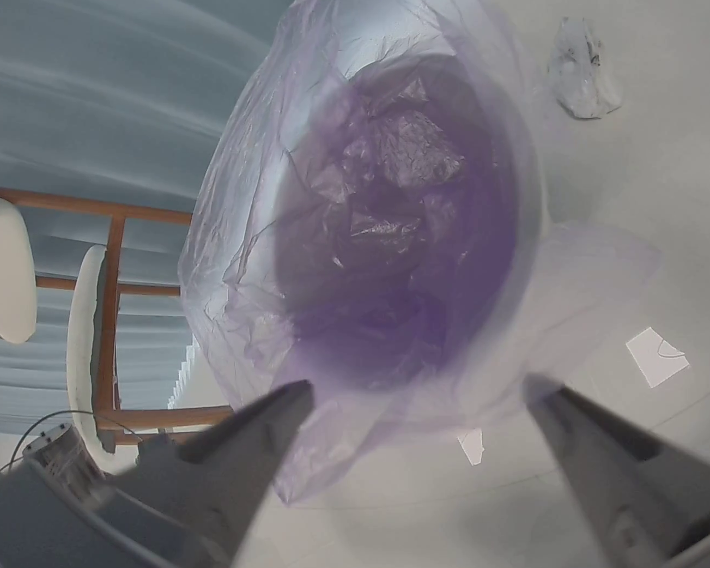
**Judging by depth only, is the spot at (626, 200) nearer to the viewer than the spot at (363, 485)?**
yes

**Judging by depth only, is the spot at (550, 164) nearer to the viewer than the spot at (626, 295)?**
no

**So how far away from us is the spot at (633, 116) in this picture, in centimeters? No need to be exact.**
19 cm

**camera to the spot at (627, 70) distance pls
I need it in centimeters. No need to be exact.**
18 cm

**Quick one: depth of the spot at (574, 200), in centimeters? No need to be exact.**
25 cm

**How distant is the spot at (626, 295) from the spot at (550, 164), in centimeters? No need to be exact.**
18 cm

